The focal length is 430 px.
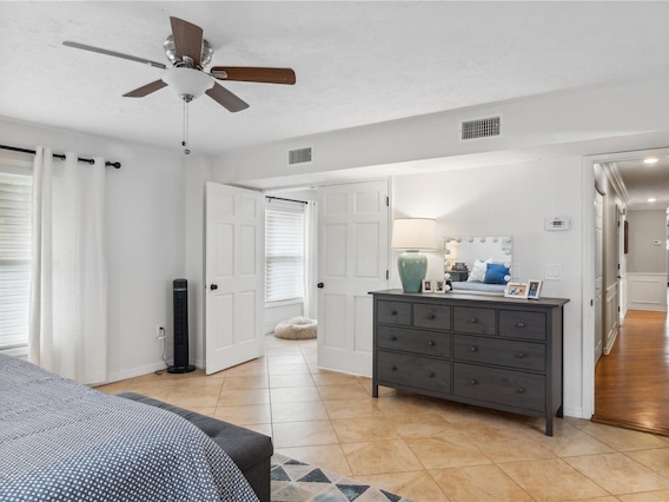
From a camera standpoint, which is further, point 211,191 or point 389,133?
point 211,191

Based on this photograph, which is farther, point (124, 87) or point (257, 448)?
point (124, 87)

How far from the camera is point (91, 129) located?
13.0ft

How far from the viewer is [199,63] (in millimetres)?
2085

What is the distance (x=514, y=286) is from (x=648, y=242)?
6.39 meters

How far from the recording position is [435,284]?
3.87 meters

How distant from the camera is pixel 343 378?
4.44 meters

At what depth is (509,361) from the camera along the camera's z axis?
3178mm

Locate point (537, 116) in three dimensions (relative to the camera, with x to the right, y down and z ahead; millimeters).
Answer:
(1454, -964, 3057)

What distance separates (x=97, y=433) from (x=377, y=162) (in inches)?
118

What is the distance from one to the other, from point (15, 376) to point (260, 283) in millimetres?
3185

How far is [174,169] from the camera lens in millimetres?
4931

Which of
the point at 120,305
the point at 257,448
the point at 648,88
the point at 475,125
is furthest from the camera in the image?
the point at 120,305

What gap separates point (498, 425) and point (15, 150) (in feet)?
14.7

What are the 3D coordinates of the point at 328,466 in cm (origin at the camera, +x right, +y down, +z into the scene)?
(-4, 131, 264)

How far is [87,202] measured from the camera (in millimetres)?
4124

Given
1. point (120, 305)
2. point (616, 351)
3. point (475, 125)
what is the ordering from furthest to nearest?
point (616, 351), point (120, 305), point (475, 125)

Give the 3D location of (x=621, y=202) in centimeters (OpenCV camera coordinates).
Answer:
(476, -81, 705)

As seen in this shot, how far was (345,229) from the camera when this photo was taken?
4.65m

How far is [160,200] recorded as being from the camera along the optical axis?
4797 millimetres

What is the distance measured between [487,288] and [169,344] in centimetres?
346

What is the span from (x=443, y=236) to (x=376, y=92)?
162 cm

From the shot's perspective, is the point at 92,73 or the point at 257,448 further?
the point at 92,73
